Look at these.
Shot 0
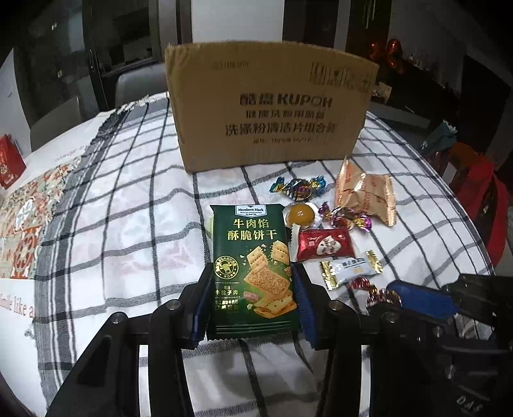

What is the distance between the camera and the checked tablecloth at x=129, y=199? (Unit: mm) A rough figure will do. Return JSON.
{"value_mm": 207}
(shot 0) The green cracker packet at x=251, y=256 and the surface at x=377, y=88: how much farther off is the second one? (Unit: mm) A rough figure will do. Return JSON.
{"value_mm": 1666}
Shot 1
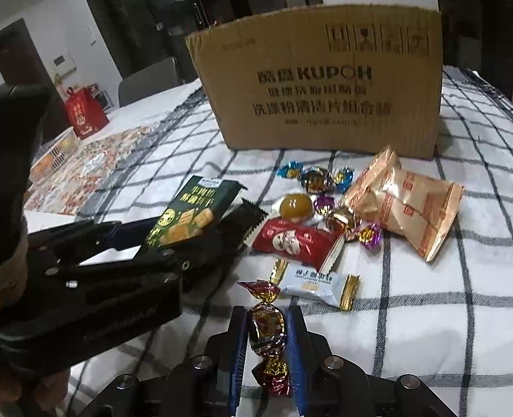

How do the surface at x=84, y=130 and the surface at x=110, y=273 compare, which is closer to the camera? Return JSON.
{"value": "surface at x=110, y=273"}
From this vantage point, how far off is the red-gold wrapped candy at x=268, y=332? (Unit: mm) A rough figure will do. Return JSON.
{"value_mm": 109}
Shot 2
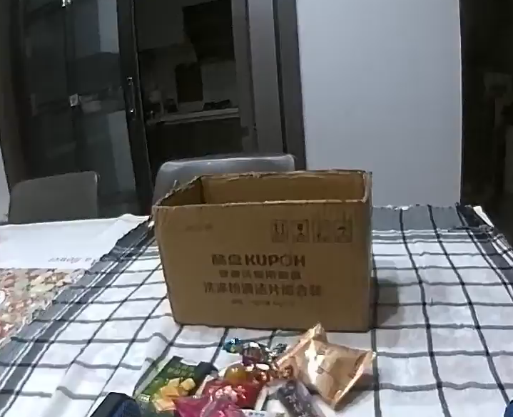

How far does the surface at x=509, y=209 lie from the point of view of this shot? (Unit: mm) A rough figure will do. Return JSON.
{"value_mm": 2947}
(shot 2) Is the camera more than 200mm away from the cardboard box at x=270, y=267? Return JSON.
{"value": true}
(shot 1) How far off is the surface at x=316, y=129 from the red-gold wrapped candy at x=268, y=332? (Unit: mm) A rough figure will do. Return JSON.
{"value_mm": 201}
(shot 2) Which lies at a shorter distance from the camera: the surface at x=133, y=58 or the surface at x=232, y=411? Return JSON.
{"value": "surface at x=232, y=411"}
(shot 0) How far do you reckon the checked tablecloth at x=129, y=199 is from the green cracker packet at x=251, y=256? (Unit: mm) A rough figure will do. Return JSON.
{"value_mm": 186}
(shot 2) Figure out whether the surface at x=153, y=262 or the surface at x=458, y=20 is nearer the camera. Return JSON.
{"value": "surface at x=153, y=262"}
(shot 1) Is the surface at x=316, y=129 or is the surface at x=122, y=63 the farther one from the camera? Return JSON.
{"value": "surface at x=122, y=63"}
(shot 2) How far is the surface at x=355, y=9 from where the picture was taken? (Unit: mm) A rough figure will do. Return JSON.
{"value_mm": 1476}
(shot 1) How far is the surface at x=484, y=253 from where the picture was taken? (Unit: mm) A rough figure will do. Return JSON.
{"value_mm": 132}
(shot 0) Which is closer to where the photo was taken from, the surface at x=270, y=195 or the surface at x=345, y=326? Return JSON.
{"value": "surface at x=345, y=326"}
